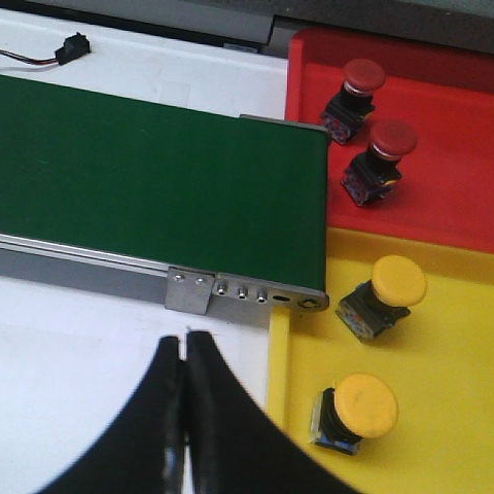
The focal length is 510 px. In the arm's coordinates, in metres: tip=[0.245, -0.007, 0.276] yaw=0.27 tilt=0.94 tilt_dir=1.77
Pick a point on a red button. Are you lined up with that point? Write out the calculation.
Red button: pixel (363, 74)
Going straight down, the gripper lands: below the picture
Error right in the picture ≈ 0.174 m
Error up in the picture ≈ 0.329 m
Picture right, in the arm's axes = (cos(yaw), sin(yaw)) = (cos(0.27), sin(0.27)) = (0.964, 0.267)
Picture up, in the arm's axes = (-sin(yaw), cos(yaw)) = (-0.267, 0.964)
Move = error right × picture right + error up × picture up = 0.174 × (0.964, 0.267) + 0.329 × (-0.267, 0.964) = (0.080, 0.364) m
New position = tip + move = (0.245, -0.007) + (0.080, 0.364) = (0.325, 0.357) m
Length of the move = √(0.080² + 0.364²) = 0.373 m
Lined up (within 0.02 m)? 0.373 ≥ 0.02, so no
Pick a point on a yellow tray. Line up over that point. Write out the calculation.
Yellow tray: pixel (446, 357)
Going straight down, the gripper lands: below the picture
Error right in the picture ≈ 0.222 m
Error up in the picture ≈ 0.100 m
Picture right, in the arm's axes = (cos(yaw), sin(yaw)) = (cos(0.27), sin(0.27)) = (0.964, 0.267)
Picture up, in the arm's axes = (-sin(yaw), cos(yaw)) = (-0.267, 0.964)
Move = error right × picture right + error up × picture up = 0.222 × (0.964, 0.267) + 0.100 × (-0.267, 0.964) = (0.187, 0.156) m
New position = tip + move = (0.245, -0.007) + (0.187, 0.156) = (0.432, 0.149) m
Length of the move = √(0.187² + 0.156²) = 0.244 m
Lined up to begin with (within 0.02 m)? 0.244 ≥ 0.02, so no
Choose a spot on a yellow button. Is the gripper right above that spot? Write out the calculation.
Yellow button: pixel (365, 403)
Going straight down, the gripper lands: below the picture
Error right in the picture ≈ 0.118 m
Error up in the picture ≈ 0.044 m
Picture right, in the arm's axes = (cos(yaw), sin(yaw)) = (cos(0.27), sin(0.27)) = (0.964, 0.267)
Picture up, in the arm's axes = (-sin(yaw), cos(yaw)) = (-0.267, 0.964)
Move = error right × picture right + error up × picture up = 0.118 × (0.964, 0.267) + 0.044 × (-0.267, 0.964) = (0.102, 0.074) m
New position = tip + move = (0.245, -0.007) + (0.102, 0.074) = (0.347, 0.067) m
Length of the move = √(0.102² + 0.074²) = 0.126 m
Lined up (within 0.02 m)? 0.126 ≥ 0.02, so no
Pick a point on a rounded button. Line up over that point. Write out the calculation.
Rounded button: pixel (393, 138)
Going straight down, the gripper lands: below the picture
Error right in the picture ≈ 0.183 m
Error up in the picture ≈ 0.254 m
Picture right, in the arm's axes = (cos(yaw), sin(yaw)) = (cos(0.27), sin(0.27)) = (0.964, 0.267)
Picture up, in the arm's axes = (-sin(yaw), cos(yaw)) = (-0.267, 0.964)
Move = error right × picture right + error up × picture up = 0.183 × (0.964, 0.267) + 0.254 × (-0.267, 0.964) = (0.109, 0.294) m
New position = tip + move = (0.245, -0.007) + (0.109, 0.294) = (0.354, 0.287) m
Length of the move = √(0.109² + 0.294²) = 0.314 m
Lined up to begin with (within 0.02 m)? 0.314 ≥ 0.02, so no
